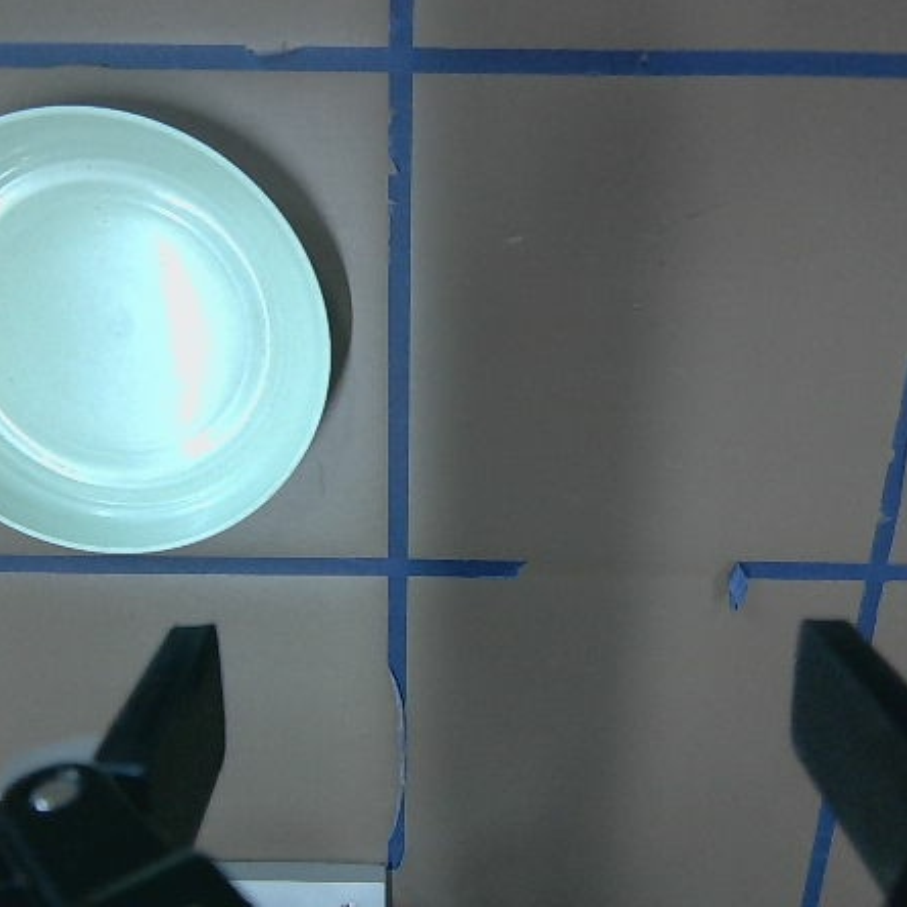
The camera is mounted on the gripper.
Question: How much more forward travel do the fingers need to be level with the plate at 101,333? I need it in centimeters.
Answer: 27.2

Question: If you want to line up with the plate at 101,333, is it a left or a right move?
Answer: left

